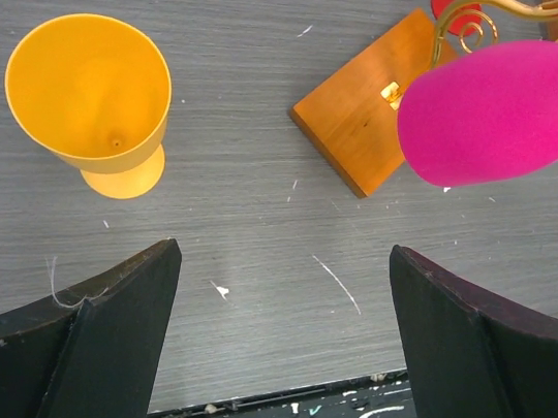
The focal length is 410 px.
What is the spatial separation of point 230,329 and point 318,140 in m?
0.20

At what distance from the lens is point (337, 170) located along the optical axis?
42.5 cm

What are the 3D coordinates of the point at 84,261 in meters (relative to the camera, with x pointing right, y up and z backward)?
(-0.171, -0.046, -0.358)

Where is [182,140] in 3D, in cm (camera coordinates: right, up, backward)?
(-9.4, 6.6, -39.4)

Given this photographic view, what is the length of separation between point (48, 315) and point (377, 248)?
0.38 m

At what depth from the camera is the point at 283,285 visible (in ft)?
1.32

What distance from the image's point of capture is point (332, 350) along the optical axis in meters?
0.41

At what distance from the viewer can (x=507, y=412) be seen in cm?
6.9

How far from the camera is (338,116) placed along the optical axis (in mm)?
418

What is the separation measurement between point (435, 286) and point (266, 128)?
0.34m

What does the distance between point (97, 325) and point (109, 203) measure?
306 millimetres

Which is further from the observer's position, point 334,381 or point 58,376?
point 334,381

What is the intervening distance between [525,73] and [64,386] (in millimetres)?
220

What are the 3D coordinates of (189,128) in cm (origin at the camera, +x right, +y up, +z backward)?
(-8.7, 7.9, -39.7)

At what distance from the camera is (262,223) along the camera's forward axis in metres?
0.40

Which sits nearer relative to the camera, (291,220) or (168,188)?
(168,188)

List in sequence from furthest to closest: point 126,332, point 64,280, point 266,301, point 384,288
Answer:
point 384,288
point 266,301
point 64,280
point 126,332

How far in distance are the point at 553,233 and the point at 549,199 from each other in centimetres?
4.4

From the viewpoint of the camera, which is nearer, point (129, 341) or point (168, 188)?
point (129, 341)

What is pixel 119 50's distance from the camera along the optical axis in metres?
0.25

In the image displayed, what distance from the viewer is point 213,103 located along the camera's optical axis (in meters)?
0.41

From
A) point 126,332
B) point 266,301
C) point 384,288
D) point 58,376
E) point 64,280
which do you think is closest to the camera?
point 58,376

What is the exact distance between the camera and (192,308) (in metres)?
0.38
